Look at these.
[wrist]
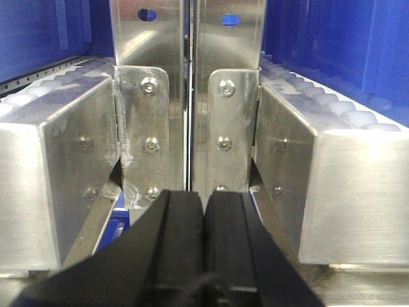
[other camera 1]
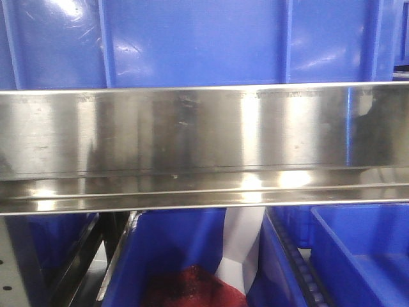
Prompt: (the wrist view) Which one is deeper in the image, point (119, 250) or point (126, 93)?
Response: Point (126, 93).

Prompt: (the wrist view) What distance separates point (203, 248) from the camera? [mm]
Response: 80 millimeters.

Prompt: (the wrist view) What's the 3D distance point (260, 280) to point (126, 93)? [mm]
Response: 202 millimeters.

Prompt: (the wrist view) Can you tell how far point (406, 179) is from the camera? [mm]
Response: 148 millimeters.

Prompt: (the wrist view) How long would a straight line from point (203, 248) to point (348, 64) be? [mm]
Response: 287 millimeters.

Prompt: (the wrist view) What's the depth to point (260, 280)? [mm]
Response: 65 millimeters.

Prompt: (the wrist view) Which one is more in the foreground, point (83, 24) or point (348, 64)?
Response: Point (348, 64).

